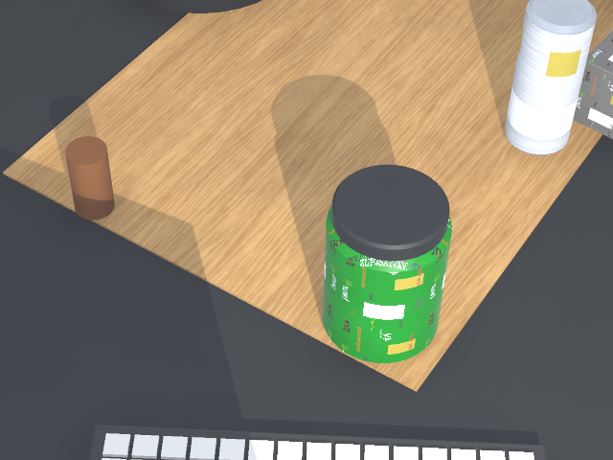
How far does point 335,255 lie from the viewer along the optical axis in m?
0.84

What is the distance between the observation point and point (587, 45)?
0.97 metres

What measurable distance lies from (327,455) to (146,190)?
291mm

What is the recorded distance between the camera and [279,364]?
2.959ft

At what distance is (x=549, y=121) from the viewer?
3.327ft

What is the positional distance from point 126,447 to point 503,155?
0.41 m

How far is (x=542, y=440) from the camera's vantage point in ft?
2.83

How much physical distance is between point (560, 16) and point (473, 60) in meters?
0.18

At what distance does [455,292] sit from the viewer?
0.95 meters

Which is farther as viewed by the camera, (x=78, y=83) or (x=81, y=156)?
(x=78, y=83)

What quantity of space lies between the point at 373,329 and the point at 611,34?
1.187 feet

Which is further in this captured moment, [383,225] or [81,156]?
[81,156]

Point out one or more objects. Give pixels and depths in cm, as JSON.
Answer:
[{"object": "jar", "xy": [385, 263], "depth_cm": 82.1}]

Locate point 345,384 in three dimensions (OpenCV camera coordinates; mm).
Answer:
(27, 108, 891)

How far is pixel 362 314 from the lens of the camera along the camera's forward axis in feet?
2.82

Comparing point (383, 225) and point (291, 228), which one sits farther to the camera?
point (291, 228)

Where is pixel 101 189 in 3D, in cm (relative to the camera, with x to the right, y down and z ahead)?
(-15.7, -3.1, 96.9)

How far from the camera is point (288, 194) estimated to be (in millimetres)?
1013
